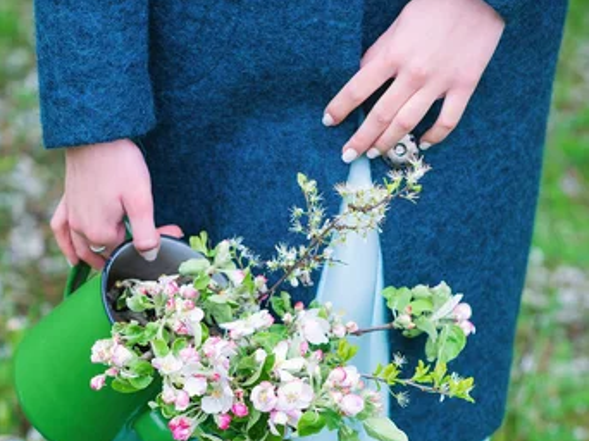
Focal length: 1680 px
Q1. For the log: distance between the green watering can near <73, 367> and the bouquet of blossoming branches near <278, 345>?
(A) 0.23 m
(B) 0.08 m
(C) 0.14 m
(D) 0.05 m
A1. (A) 0.23 m

